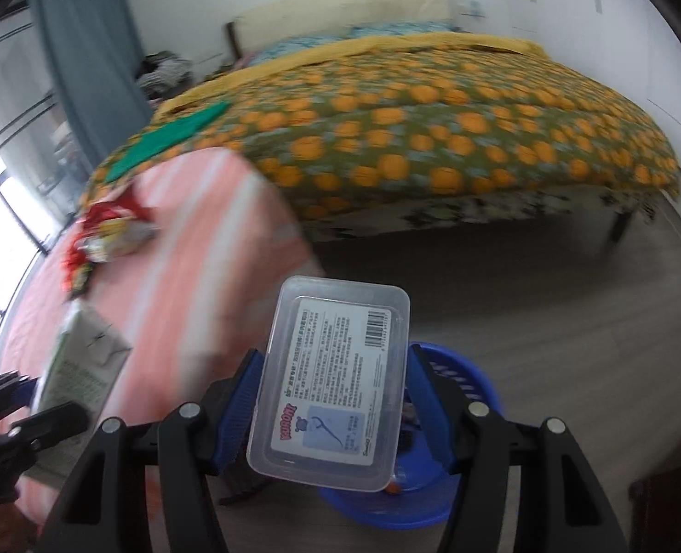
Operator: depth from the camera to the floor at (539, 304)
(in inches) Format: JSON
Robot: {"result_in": 23.9}
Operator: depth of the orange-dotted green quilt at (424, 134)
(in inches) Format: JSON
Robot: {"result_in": 16.4}
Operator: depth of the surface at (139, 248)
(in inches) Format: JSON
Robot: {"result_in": 11.1}
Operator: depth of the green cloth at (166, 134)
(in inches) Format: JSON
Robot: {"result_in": 24.3}
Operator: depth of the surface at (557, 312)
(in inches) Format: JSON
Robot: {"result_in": 22.8}
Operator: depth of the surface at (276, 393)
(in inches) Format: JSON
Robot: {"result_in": 4.0}
